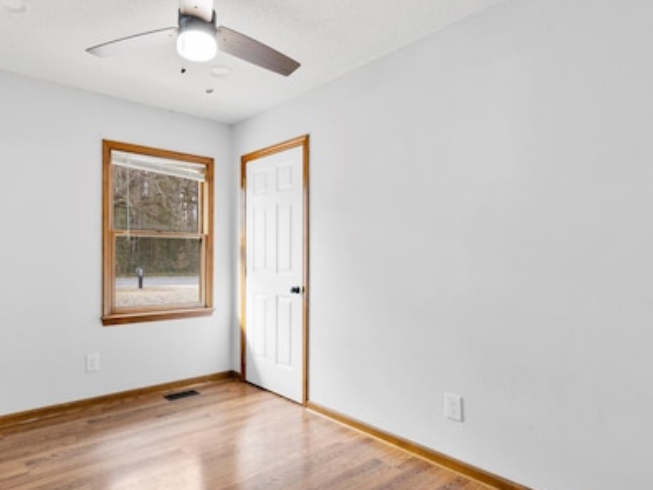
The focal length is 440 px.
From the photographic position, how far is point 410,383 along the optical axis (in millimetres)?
2893

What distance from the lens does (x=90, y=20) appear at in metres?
2.32

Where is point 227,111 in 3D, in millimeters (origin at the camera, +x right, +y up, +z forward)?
(-936, 1223, 3958)

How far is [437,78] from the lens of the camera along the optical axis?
2.82m

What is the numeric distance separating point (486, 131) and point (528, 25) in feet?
1.74

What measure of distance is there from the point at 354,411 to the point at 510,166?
190 centimetres

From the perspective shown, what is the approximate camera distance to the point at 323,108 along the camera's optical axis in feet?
11.4

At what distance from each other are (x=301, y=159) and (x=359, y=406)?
1.95 meters

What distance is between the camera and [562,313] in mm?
2333

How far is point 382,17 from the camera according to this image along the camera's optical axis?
2.60 metres

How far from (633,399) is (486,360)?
617 mm

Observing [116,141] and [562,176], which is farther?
[116,141]

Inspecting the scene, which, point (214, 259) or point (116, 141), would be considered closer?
point (116, 141)

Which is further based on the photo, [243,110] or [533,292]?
[243,110]

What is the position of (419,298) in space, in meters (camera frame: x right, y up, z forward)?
(0.54, -0.34, 2.86)

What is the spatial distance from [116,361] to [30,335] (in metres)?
0.73

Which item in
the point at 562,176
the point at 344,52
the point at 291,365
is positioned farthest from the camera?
the point at 291,365

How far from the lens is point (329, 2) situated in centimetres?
239

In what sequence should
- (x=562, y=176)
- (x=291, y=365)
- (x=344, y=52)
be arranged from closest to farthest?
(x=562, y=176)
(x=344, y=52)
(x=291, y=365)

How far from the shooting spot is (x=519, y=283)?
2.47m

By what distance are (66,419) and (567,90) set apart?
3.71 m

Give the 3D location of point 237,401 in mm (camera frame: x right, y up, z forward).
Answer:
(-776, -1326, 3610)

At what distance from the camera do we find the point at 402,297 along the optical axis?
2.94 m
